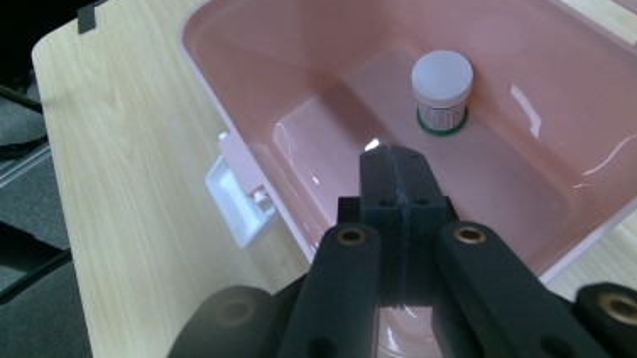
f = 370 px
### Find the true width of the white cap. Report lengths in cm.
Just about 3.8 cm.

### The white cap is how far from the camera? Report lengths in cm.
Somewhere near 24.5 cm.

